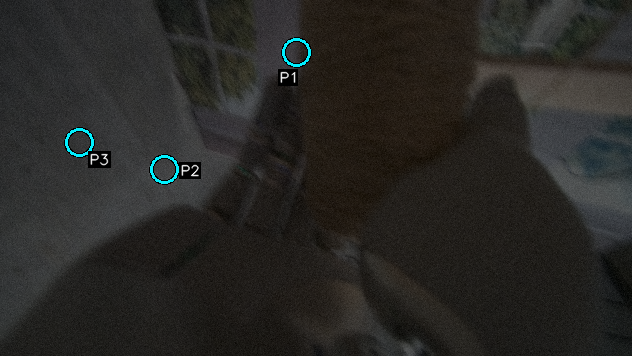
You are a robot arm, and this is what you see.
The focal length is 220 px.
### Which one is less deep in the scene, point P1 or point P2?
Point P1

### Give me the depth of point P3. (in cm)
Roughly 50 centimeters

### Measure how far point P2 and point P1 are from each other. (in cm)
Roughly 59 centimeters

